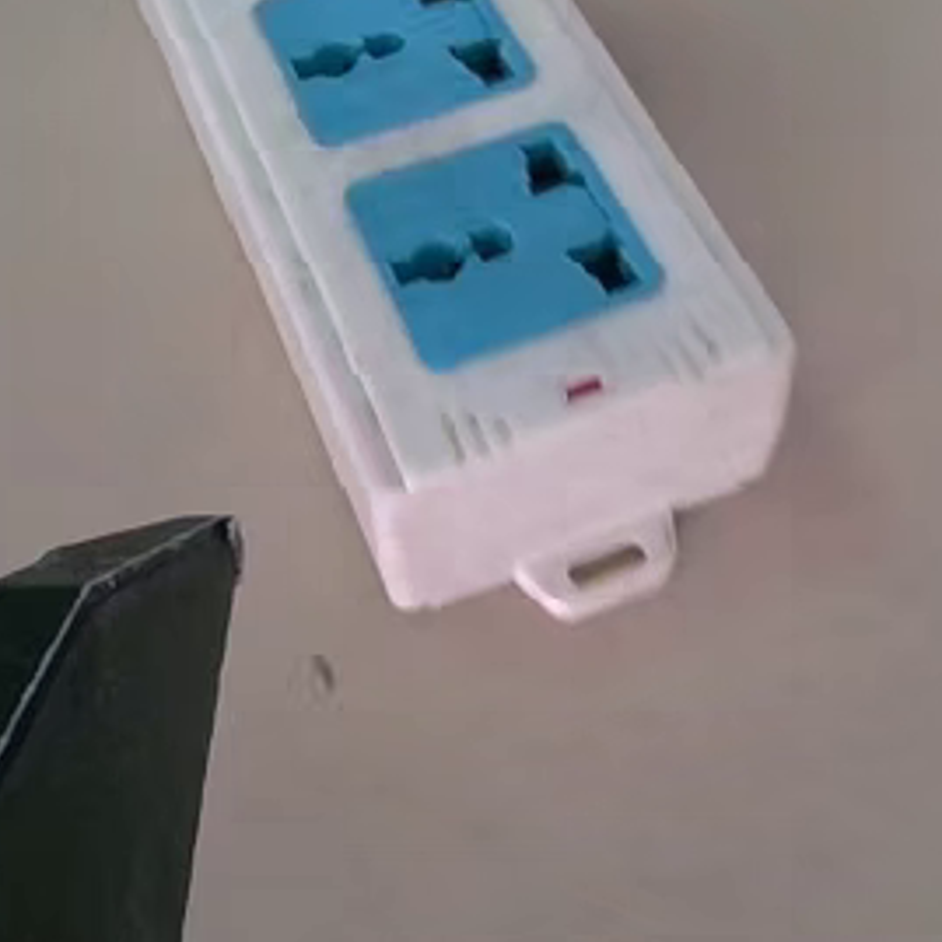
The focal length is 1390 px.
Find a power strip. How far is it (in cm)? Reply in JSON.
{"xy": [541, 351], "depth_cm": 17.5}
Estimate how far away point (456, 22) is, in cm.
20.9
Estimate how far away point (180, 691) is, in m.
0.091
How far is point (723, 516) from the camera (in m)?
0.207
